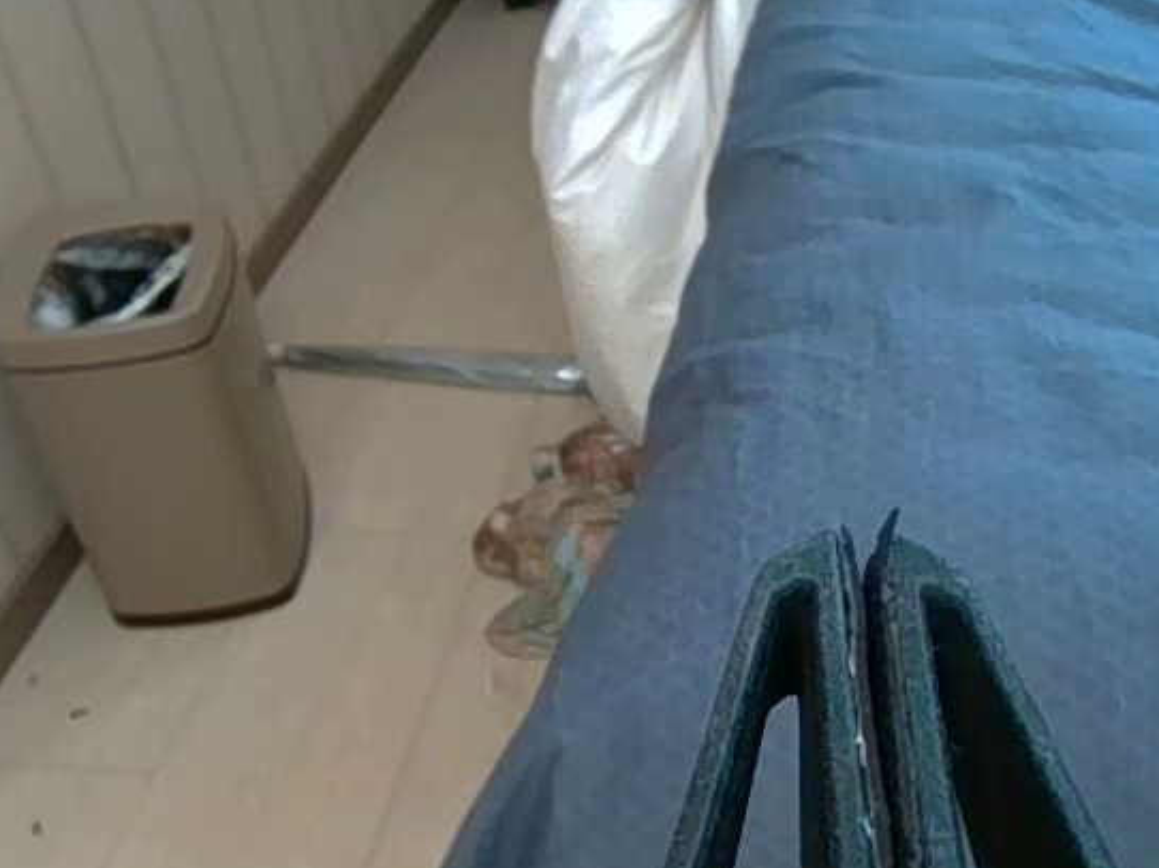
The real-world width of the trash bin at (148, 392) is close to 6.7 in.
